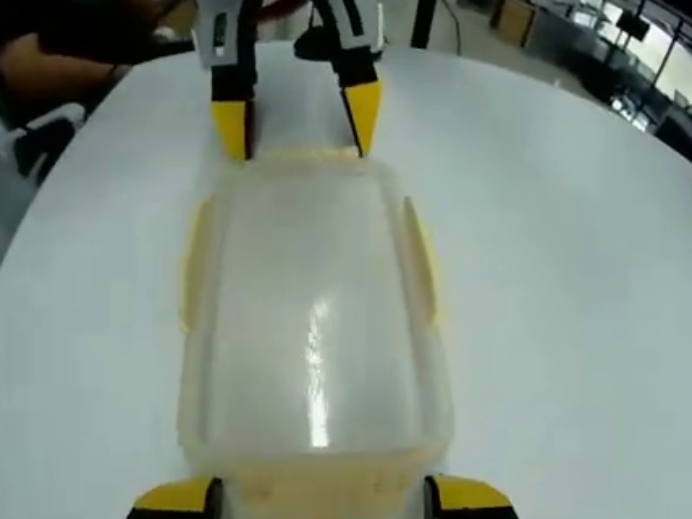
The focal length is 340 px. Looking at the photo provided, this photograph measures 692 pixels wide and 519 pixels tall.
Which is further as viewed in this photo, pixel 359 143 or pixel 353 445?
pixel 359 143

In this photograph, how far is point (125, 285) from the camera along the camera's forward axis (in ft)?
0.512

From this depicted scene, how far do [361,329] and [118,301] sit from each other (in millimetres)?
126

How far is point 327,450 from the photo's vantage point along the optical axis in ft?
0.395

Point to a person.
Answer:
[71,33]

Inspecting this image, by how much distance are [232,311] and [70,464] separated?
0.370 ft

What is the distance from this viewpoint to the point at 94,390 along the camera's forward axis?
12.1 centimetres

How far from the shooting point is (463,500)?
0.076 metres

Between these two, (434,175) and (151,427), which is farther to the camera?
(434,175)

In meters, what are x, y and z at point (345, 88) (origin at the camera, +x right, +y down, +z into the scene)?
(0.001, -0.102, 0.186)

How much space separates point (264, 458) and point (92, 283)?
13.6 cm

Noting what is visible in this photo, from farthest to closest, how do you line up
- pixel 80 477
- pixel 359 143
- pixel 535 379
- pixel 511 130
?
pixel 511 130, pixel 359 143, pixel 535 379, pixel 80 477

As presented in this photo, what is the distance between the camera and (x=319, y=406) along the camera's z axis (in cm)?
13.1

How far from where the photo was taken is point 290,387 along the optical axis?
5.31 inches

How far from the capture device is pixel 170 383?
12.9 cm

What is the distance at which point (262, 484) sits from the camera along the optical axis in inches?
4.31

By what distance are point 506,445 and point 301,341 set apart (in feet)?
0.352

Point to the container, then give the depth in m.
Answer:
[314,324], 0.153 m

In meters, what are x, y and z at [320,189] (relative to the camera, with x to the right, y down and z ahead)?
(-0.015, -0.043, 0.207)
